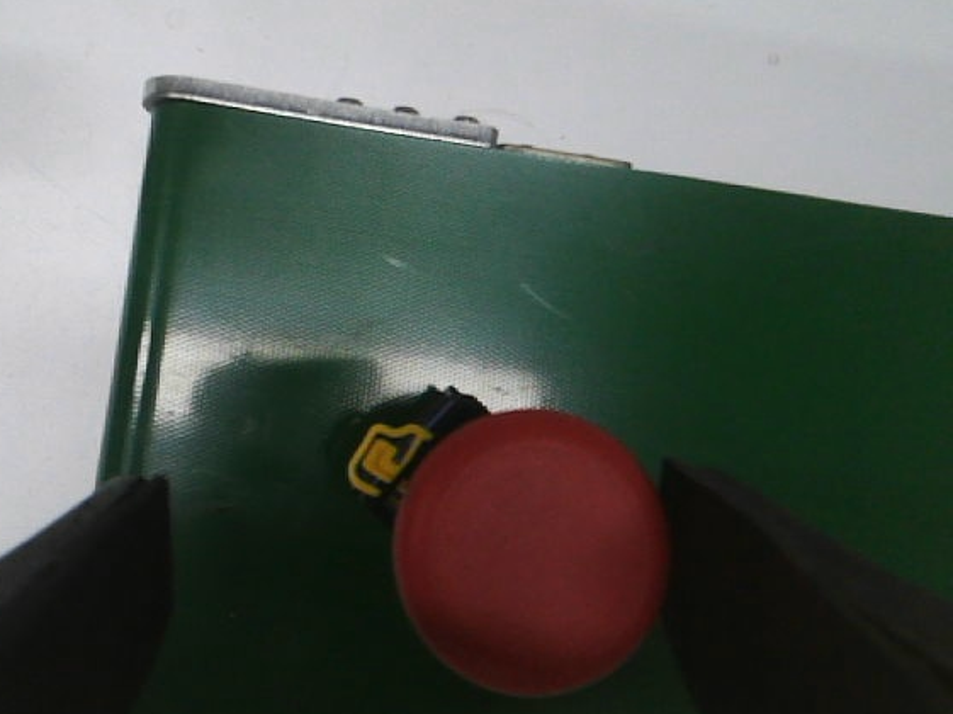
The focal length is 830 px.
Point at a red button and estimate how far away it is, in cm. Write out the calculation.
Position in the image: (532, 555)
Endpoints: (531, 410), (531, 694)
Apparent size = 694 - 410 = 284 px
True size ~ 3.6 cm
Distance from the camera = focal length * true size / apparent size = 830 * 3.6 / 284 = 10.5 cm
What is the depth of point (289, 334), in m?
0.185
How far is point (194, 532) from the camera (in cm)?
18.0
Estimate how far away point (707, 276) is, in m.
0.196
